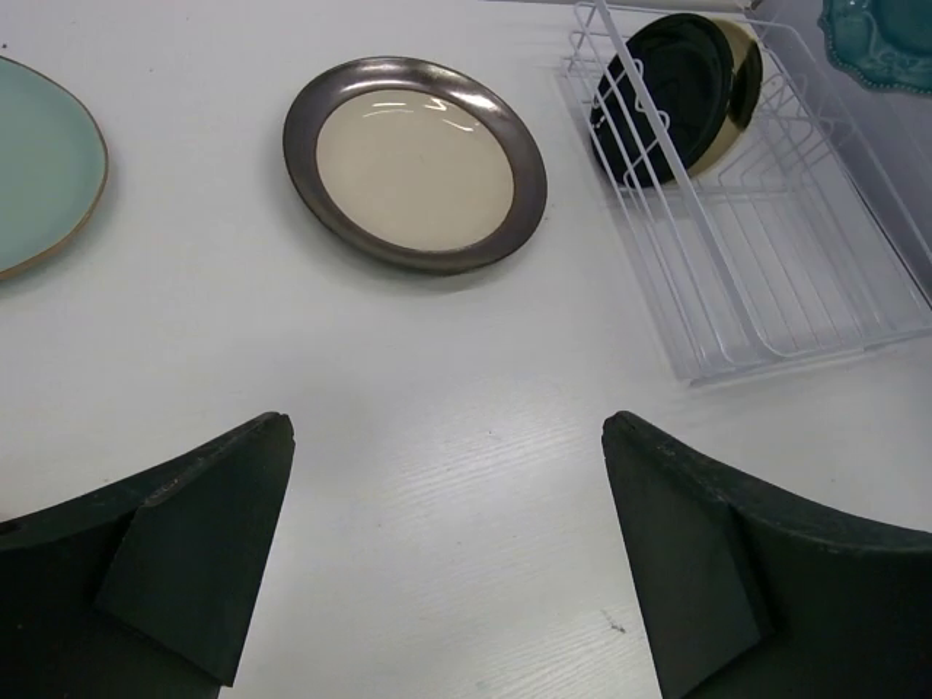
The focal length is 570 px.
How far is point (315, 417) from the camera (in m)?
0.39
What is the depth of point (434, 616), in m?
0.36
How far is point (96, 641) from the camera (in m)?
0.07
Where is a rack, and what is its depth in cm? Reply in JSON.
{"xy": [765, 261], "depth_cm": 59.3}
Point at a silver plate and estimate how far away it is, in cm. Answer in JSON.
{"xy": [354, 79], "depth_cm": 48.7}
